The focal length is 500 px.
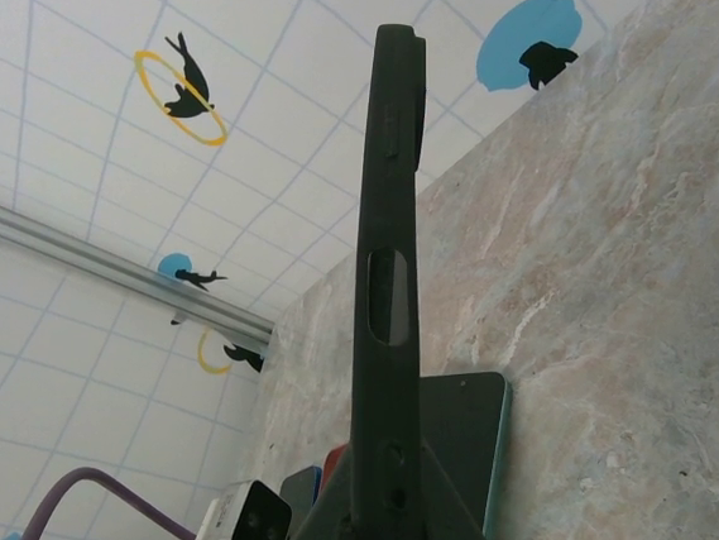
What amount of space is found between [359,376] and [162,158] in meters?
0.539

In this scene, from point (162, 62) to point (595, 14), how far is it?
364 mm

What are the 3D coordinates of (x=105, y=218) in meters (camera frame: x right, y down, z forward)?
(-0.326, -0.066, 0.647)

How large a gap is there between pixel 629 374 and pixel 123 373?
2.107 feet

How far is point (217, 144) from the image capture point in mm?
521

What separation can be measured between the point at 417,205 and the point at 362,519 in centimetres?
44.8

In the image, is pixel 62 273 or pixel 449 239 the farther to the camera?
pixel 62 273

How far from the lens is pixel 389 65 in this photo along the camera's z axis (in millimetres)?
114

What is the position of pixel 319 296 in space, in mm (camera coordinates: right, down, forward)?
(-51, 34, 632)

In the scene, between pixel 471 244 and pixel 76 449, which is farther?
pixel 76 449

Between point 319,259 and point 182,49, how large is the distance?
0.970 feet

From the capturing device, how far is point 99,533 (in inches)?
22.87

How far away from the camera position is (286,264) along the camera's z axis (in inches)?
26.39

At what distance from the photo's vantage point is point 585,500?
8.25 inches

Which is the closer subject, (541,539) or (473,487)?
(541,539)

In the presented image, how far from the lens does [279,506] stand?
0.302m

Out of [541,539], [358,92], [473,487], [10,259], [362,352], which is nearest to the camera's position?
[362,352]

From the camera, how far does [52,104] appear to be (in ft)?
1.673

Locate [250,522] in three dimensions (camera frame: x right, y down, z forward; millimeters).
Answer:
(-62, 145, 281)

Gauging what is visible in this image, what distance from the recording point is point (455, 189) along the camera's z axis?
44.4cm

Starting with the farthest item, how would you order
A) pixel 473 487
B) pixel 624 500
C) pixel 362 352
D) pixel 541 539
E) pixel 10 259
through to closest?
pixel 10 259 → pixel 473 487 → pixel 541 539 → pixel 624 500 → pixel 362 352

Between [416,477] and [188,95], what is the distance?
1.590 feet

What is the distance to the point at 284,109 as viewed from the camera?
1.551 ft
